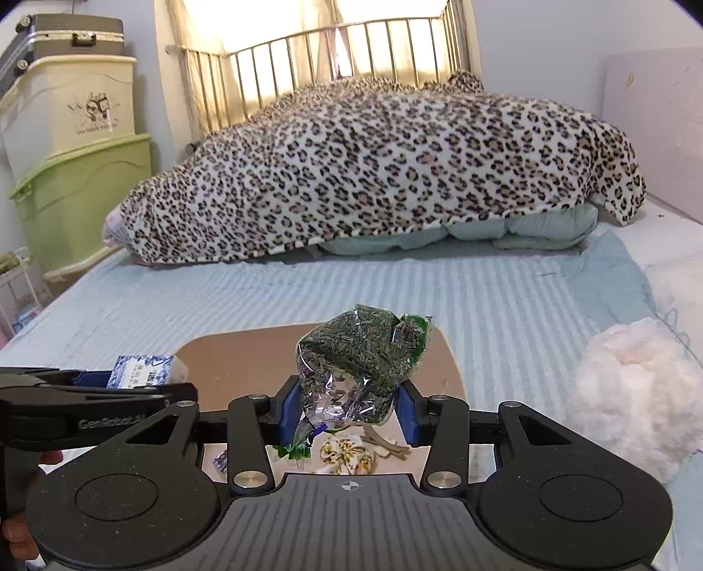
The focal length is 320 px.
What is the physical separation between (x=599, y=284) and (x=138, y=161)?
5.632 feet

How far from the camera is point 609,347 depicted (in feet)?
0.87

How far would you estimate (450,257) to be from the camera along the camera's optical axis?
684 millimetres

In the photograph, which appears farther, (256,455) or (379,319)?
(379,319)

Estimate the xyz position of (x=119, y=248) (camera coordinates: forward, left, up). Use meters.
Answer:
(1.078, 0.926, 0.244)

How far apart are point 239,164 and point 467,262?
22.92 inches

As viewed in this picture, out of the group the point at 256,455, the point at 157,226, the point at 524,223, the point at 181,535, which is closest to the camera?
the point at 181,535

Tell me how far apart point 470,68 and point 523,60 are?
299 mm

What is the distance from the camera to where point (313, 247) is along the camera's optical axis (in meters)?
0.77

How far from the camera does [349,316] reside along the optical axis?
0.437 ft

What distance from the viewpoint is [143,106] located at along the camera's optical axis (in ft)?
3.77

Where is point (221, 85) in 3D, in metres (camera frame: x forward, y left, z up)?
(1.552, 0.778, 1.354)

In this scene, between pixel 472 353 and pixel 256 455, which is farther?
pixel 472 353

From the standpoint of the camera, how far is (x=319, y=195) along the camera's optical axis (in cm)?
66.4

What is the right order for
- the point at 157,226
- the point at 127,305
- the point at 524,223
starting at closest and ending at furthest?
the point at 524,223 → the point at 127,305 → the point at 157,226

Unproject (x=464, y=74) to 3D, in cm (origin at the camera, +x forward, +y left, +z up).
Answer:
(100.9, -45.9, 93.2)

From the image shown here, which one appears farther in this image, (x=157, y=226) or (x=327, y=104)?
(x=157, y=226)

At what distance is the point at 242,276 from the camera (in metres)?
0.73

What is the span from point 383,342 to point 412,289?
0.48 m

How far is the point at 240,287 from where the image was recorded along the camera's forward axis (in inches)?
27.22

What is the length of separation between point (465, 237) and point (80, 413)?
754 millimetres

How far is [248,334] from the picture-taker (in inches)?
13.78

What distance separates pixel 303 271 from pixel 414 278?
23.6 cm
